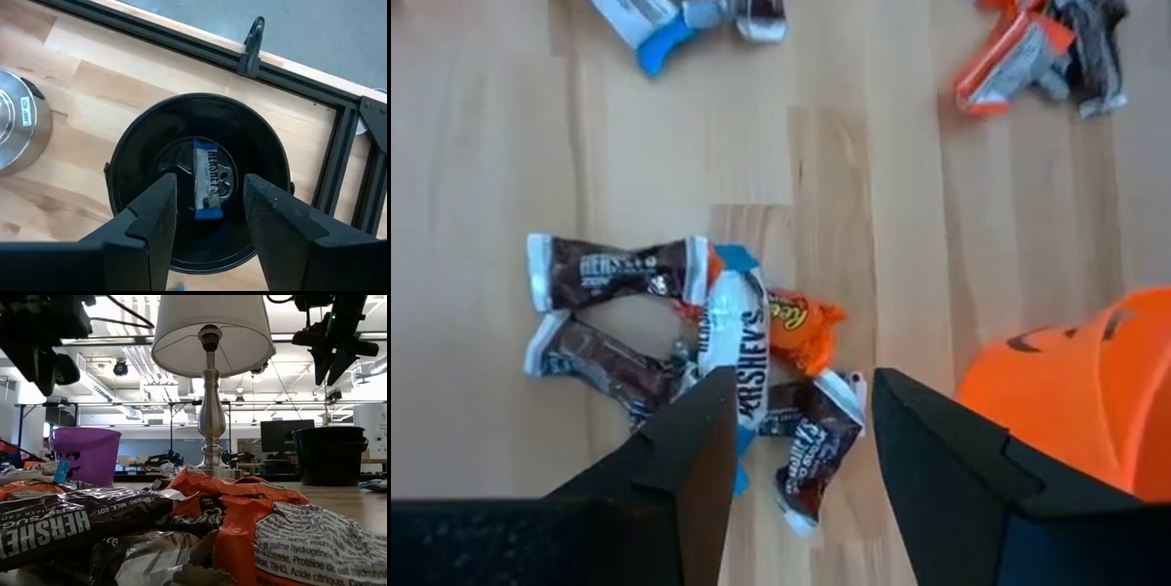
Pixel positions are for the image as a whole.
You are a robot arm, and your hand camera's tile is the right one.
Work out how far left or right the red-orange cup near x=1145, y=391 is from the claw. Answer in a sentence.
Relative to the jaws, the side-to-side position of the red-orange cup near x=1145, y=391 is 11.5 centimetres to the right.
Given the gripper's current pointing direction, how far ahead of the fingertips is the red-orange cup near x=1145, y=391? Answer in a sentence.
Along the gripper's pointing direction, the red-orange cup near x=1145, y=391 lies ahead of the fingertips by 5.2 centimetres.
